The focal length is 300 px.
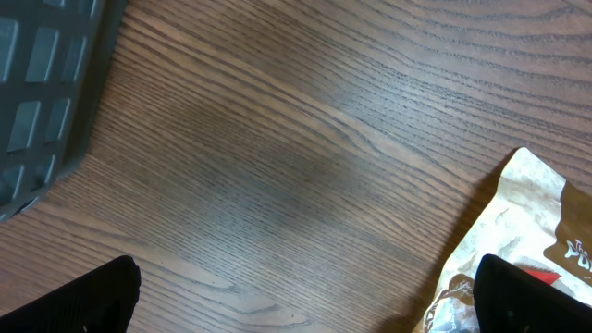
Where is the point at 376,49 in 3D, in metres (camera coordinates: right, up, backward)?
(0.053, 0.079, -0.201)

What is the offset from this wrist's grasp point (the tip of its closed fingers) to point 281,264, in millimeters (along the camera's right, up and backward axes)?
(-11, -44, -145)

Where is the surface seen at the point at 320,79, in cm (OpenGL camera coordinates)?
(1.6, 6.1, -20.7)

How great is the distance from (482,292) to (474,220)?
17.5cm

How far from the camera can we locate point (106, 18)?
0.617ft

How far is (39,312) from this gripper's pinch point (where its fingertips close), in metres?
0.063

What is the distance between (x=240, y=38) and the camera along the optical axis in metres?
0.204

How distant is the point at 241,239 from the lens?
0.778 feet

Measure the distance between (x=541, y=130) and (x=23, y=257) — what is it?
41.7 cm

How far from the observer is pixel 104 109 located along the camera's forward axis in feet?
0.721

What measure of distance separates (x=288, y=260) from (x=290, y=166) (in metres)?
0.076

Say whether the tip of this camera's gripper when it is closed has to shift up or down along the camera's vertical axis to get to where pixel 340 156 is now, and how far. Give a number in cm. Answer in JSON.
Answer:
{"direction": "up", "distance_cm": 4.1}

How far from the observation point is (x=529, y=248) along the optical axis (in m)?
0.195

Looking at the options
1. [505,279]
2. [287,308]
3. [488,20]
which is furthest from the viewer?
[287,308]

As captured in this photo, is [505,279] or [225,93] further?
[225,93]

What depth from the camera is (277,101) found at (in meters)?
0.212

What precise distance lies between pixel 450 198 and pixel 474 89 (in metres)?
0.079

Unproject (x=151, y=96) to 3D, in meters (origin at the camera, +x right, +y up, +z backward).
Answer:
(-0.105, 0.051, -0.216)

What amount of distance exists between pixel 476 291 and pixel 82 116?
243mm

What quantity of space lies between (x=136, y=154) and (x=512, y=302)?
0.777 feet

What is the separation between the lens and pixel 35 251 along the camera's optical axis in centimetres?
25.0

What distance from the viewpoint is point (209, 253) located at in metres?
0.242

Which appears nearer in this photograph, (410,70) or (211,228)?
(410,70)

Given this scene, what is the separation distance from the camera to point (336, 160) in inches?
8.63

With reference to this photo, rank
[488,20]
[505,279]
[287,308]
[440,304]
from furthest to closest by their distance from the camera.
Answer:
[287,308], [440,304], [488,20], [505,279]

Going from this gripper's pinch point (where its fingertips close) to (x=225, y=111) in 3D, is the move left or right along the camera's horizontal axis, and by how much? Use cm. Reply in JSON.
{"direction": "left", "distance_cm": 5.1}

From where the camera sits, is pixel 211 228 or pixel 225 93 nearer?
pixel 225 93
